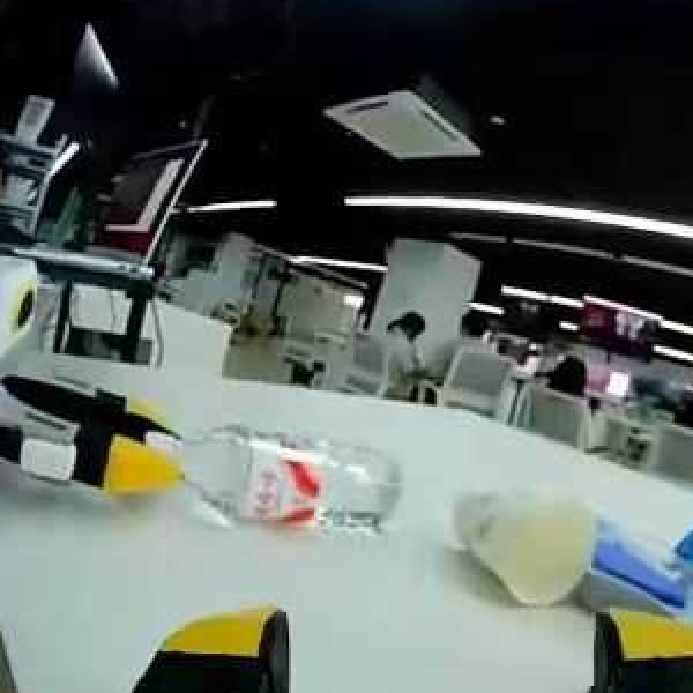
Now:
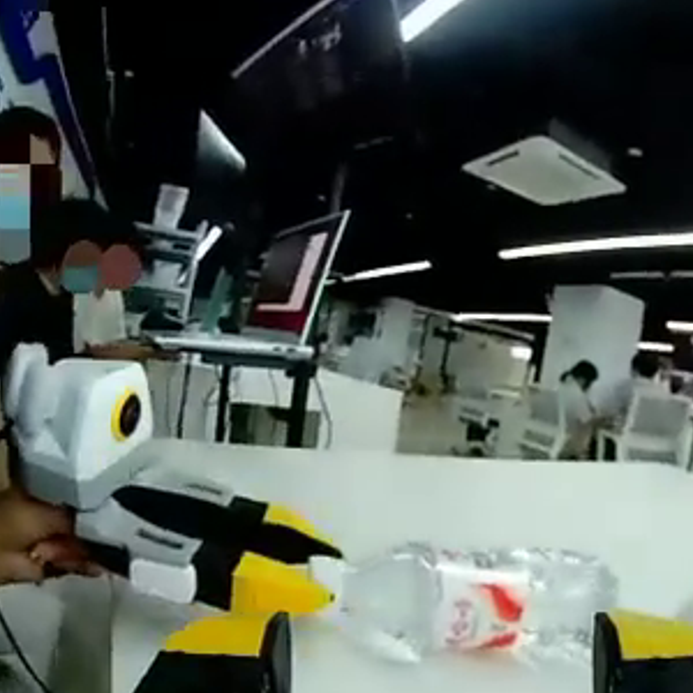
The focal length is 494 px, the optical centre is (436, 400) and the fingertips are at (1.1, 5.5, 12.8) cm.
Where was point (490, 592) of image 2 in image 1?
[292, 468]
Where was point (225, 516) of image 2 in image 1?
[94, 405]
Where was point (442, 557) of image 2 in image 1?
[254, 437]
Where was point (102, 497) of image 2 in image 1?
out of view
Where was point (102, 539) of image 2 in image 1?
out of view
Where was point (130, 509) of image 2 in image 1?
[16, 396]
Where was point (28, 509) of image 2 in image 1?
out of view
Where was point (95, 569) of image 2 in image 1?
out of view
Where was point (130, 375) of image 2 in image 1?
[29, 271]
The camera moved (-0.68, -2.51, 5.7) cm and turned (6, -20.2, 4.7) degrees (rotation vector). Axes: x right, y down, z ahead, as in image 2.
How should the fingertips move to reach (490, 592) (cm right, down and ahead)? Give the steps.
In image 1: (292, 468)
Lens distortion: too large to triangulate
Estimated depth ≈ 24.7 cm
Right of the camera ≈ 2.9 cm
Down from the camera ≈ 10.2 cm
Offset = (right, down, depth) - fingertips = (2.9, 10.2, 24.7) - (1.1, 5.5, 12.8) = (1.8, 4.7, 11.9) cm
If I closed now, would that point be between the fingertips? no
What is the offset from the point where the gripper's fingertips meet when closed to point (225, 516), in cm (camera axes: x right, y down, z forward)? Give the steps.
In image 1: (94, 405)
Lens distortion: too large to triangulate
Estimated depth ≈ 25.6 cm
Right of the camera ≈ -12.0 cm
Down from the camera ≈ 6.6 cm
Offset = (right, down, depth) - fingertips = (-12.0, 6.6, 25.6) - (1.1, 5.5, 12.8) = (-13.1, 1.1, 12.8) cm
If I closed now, would that point be between the fingertips? no
